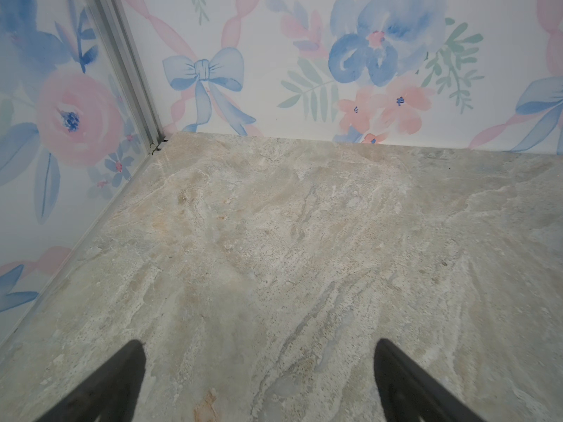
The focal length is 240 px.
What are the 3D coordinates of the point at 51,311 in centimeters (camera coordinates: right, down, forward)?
(-23.3, 9.5, 21.7)

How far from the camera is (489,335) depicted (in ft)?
0.74

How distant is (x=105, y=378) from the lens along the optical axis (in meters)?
0.07

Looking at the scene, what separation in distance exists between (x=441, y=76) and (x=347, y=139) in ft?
0.51

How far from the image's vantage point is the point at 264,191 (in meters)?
0.34

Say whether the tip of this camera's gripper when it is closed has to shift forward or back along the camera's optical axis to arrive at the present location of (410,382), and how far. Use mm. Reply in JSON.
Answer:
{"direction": "back", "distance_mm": 18}

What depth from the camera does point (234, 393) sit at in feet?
0.61

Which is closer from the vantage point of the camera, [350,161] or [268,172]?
[268,172]

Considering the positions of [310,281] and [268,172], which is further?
[268,172]

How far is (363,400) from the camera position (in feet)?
0.62

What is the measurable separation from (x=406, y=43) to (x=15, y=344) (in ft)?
1.87

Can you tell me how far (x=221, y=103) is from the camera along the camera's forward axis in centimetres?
42.7

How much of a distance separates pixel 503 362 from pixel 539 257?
140 millimetres

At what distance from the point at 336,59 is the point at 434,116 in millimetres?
192

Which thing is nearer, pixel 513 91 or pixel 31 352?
pixel 31 352

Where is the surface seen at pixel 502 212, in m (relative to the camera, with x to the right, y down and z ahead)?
(0.279, 0.002, 0.328)

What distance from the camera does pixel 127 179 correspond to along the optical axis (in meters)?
0.41

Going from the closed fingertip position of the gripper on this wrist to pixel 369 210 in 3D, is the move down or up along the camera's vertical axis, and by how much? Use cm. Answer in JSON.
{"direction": "up", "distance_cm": 5.2}

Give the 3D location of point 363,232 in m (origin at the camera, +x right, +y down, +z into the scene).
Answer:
(0.098, 0.025, 0.299)

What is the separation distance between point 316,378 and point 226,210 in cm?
20.6

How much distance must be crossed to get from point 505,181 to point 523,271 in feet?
0.51

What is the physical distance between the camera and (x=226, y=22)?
1.149 ft

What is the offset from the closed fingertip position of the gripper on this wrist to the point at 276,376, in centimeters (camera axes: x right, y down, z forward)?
(0.5, 7.6, 10.2)

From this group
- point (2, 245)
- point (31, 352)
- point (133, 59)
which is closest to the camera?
point (31, 352)

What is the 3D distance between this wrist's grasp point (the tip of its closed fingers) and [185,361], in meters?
0.14

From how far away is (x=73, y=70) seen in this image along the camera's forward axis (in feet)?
0.96

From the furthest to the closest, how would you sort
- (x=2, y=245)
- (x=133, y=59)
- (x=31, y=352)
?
(x=133, y=59)
(x=2, y=245)
(x=31, y=352)
